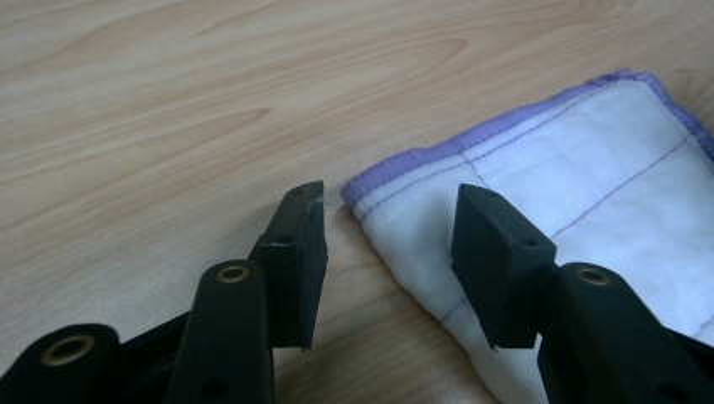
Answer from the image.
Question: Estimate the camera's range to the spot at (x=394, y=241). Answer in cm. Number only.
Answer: 9.5

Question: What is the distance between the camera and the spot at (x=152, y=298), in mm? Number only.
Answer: 96

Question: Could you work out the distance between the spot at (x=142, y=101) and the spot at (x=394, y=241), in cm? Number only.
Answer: 10.0

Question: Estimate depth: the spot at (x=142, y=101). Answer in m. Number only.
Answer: 0.126

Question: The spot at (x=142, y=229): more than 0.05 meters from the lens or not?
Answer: yes

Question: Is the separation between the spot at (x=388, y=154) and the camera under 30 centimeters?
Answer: yes

